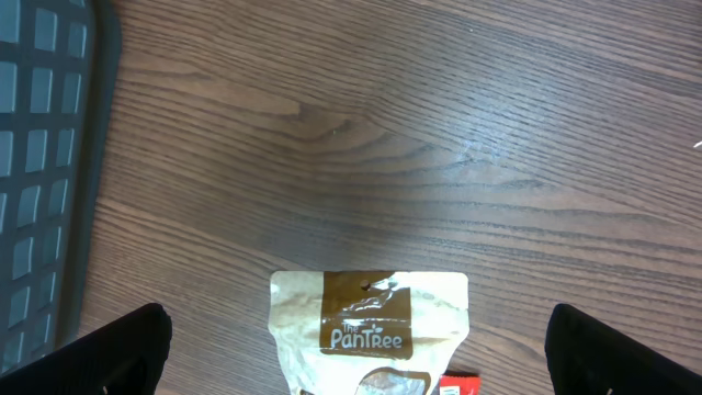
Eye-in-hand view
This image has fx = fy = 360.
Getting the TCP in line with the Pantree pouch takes 1.3 centimeters right and 13.6 centimeters down.
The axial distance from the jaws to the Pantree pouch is 13.0 centimeters.
